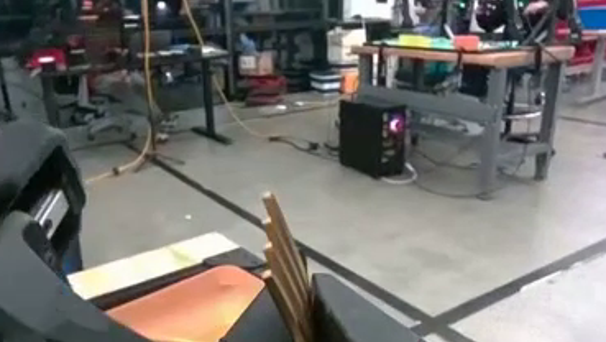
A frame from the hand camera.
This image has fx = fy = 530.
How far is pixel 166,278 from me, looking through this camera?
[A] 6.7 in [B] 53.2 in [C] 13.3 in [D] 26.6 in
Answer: D
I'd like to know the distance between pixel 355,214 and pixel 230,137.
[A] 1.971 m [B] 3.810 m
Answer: A
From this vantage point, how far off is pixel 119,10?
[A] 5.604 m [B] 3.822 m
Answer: B
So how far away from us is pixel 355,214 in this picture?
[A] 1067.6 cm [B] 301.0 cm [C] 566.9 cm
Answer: B
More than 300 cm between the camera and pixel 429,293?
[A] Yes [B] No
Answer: B
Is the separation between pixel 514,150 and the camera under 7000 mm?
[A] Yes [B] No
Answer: A
